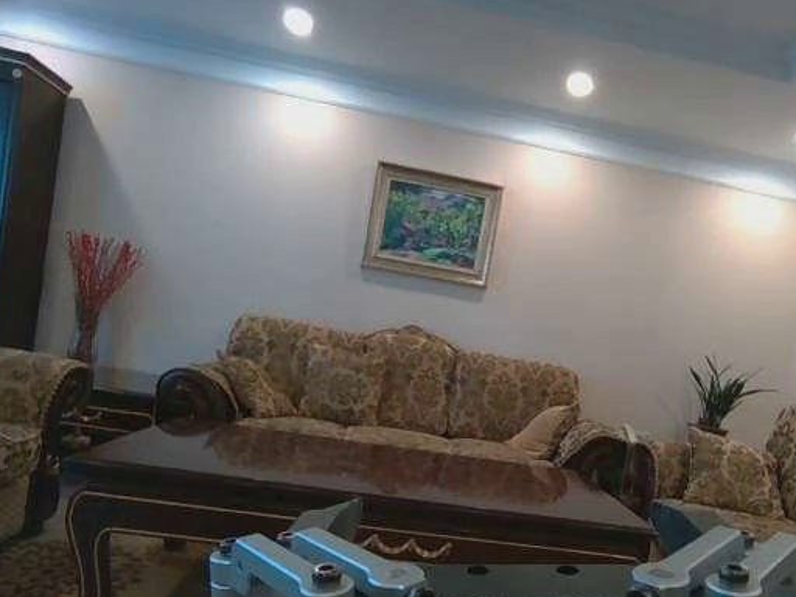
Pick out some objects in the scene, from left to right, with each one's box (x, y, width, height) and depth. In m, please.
dark wooden side table: [61, 365, 98, 89], 2.888 m
red dried branches: [65, 232, 78, 98], 3.484 m
floral sofa: [157, 316, 468, 160], 3.595 m
floral cushion: [216, 354, 81, 64], 3.016 m
floral cushion: [227, 316, 137, 88], 3.465 m
floral cushion: [300, 344, 86, 82], 3.352 m
framed painting: [362, 162, 140, 126], 3.831 m
floral cushion: [365, 326, 91, 109], 3.600 m
floral cushion: [448, 351, 130, 91], 3.599 m
floral cushion: [683, 428, 101, 90], 2.663 m
green potted plant: [689, 356, 84, 79], 3.901 m

